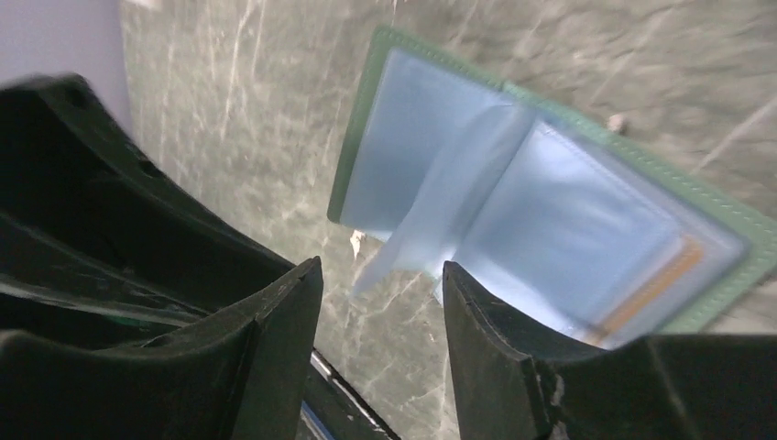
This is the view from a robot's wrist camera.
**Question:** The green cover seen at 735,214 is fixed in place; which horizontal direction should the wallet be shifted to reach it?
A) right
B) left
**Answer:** A

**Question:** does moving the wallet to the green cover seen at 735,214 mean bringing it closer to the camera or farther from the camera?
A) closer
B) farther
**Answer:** A

